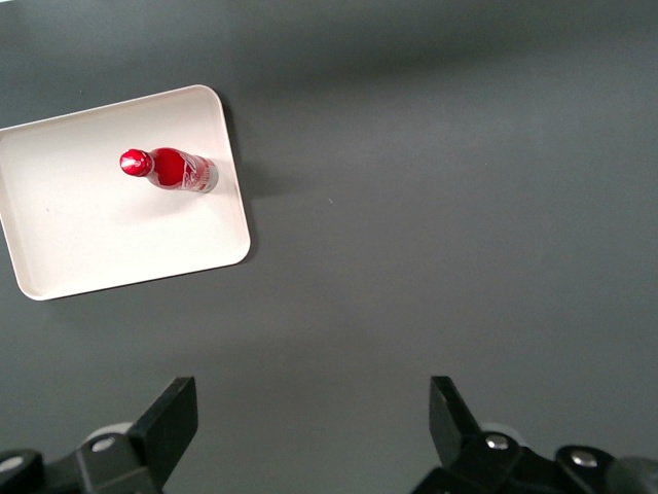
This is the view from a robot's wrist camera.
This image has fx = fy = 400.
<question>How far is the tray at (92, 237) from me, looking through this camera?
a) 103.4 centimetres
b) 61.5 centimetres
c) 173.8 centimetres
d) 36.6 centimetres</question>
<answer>b) 61.5 centimetres</answer>
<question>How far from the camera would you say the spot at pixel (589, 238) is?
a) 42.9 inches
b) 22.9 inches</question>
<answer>b) 22.9 inches</answer>
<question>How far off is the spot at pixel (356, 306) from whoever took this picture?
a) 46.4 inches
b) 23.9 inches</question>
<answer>b) 23.9 inches</answer>
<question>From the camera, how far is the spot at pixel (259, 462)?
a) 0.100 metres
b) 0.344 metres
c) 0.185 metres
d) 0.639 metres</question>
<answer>d) 0.639 metres</answer>
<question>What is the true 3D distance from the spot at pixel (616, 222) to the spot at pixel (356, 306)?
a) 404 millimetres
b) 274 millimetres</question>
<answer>a) 404 millimetres</answer>
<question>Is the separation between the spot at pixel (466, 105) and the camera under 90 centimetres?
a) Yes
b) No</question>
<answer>a) Yes</answer>
